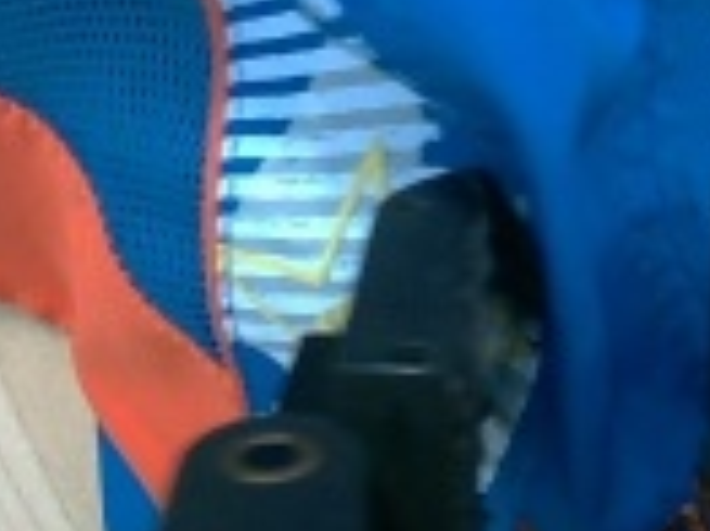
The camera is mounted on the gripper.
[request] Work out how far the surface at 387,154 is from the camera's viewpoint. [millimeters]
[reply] Roughly 99 millimeters
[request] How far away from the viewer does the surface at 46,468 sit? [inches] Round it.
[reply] Roughly 7 inches
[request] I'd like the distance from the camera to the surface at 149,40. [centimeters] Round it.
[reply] Roughly 11 centimeters
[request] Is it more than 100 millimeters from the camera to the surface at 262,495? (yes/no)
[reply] No
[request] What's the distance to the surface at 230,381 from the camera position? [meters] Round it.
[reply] Roughly 0.13 meters
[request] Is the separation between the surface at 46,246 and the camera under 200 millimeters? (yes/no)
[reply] Yes
